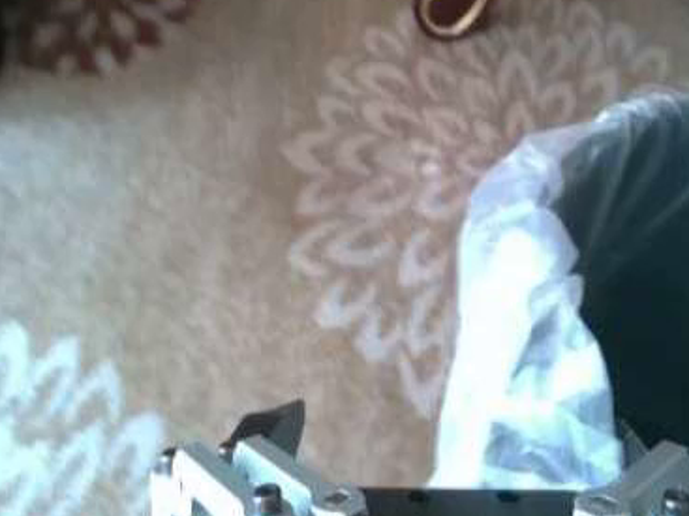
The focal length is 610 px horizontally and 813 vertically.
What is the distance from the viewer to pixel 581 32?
670 millimetres

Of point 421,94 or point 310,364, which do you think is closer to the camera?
point 310,364

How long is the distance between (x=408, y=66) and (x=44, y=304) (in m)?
0.392

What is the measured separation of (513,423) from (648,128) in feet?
0.460

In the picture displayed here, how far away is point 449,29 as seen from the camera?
2.181 ft

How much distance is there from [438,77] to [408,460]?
327 mm

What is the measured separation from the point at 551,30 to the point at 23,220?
56.6cm

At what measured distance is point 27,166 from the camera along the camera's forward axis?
62.8cm

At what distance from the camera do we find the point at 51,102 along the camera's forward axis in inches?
26.21

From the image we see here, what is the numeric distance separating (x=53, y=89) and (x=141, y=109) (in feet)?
0.326

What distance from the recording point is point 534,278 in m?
0.190

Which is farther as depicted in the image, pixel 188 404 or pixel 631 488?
pixel 188 404

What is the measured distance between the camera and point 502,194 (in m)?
0.223

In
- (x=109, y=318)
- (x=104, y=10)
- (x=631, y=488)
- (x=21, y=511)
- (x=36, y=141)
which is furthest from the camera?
(x=104, y=10)

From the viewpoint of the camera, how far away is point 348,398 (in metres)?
0.497

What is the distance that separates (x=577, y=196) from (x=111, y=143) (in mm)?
514

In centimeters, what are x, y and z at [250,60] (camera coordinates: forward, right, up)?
(68.2, -10.2, 16.5)

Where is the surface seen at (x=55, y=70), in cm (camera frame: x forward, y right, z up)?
(68.7, -30.8, 15.3)

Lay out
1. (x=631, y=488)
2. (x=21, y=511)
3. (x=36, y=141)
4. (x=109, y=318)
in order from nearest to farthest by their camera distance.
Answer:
(x=631, y=488) < (x=21, y=511) < (x=109, y=318) < (x=36, y=141)

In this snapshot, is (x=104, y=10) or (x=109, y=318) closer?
(x=109, y=318)

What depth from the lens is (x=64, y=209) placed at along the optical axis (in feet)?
1.974

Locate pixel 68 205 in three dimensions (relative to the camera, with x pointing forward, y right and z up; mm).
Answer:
(603, -256, 38)

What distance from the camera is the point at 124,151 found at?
2.069ft
